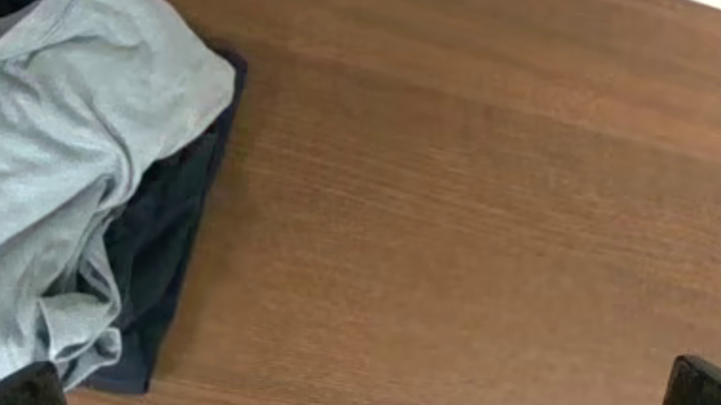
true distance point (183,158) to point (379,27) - 0.192 metres.
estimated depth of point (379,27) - 0.479 metres.
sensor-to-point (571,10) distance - 0.510 metres.
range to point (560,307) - 0.454 metres.
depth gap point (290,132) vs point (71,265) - 0.109 metres.
